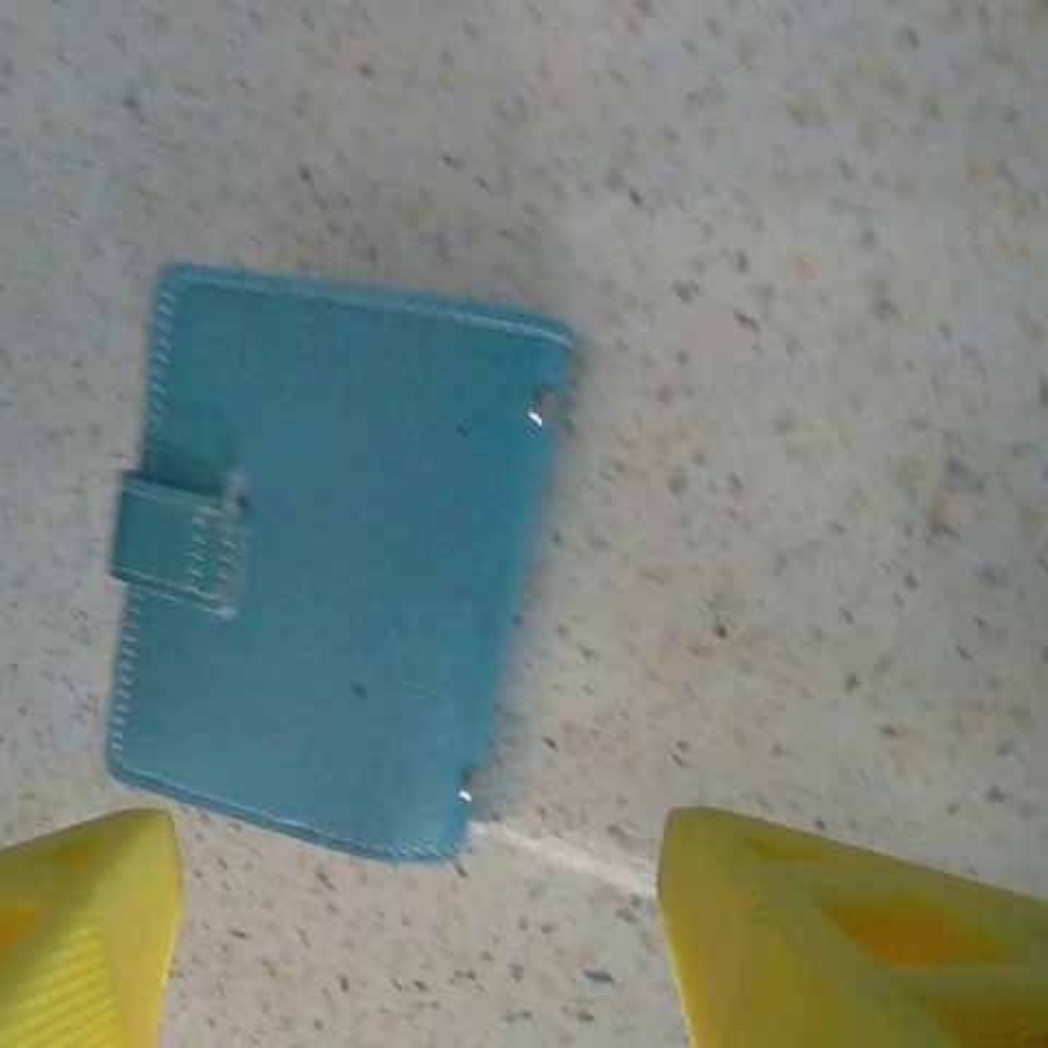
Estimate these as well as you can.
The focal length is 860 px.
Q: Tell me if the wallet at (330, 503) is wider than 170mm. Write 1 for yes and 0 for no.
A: 0
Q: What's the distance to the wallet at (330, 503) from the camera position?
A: 15cm
